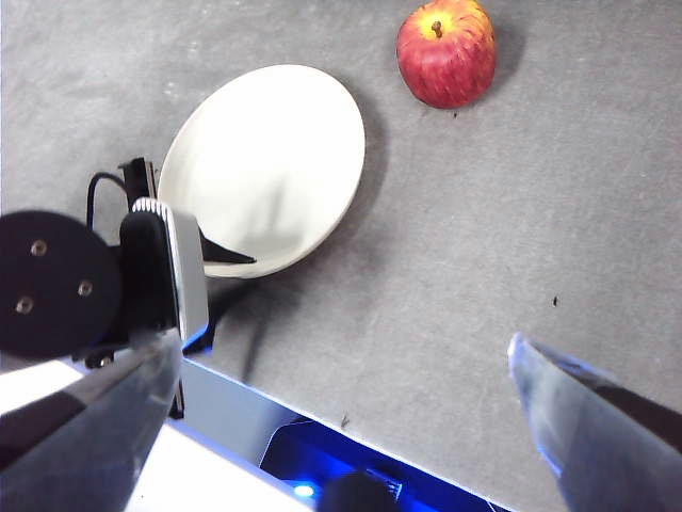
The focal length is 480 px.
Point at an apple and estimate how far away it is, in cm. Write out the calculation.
Position in the image: (447, 51)
Edges: (396, 54), (496, 54)
Apparent size = 496 − 396 = 100 px
Actual size ≈ 7.0 cm
Depth = focal length × actual size ÷ apparent size = 480 × 7.0 ÷ 100 = 33.6 cm
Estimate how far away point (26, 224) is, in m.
0.196
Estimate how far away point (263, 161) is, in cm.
43.9
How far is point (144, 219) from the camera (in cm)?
24.4
